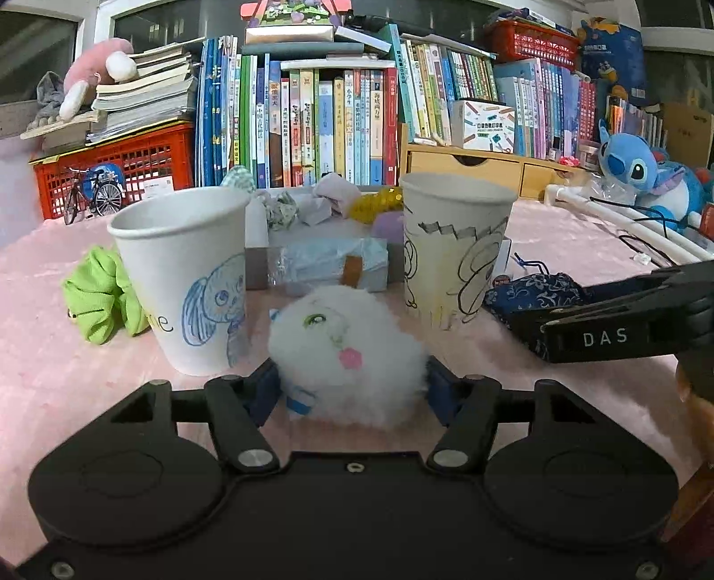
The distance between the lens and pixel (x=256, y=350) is 7.5 in.
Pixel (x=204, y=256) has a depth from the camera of 5.4 in.
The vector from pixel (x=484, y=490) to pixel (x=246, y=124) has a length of 23.7 in.
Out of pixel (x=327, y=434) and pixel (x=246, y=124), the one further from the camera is pixel (x=246, y=124).
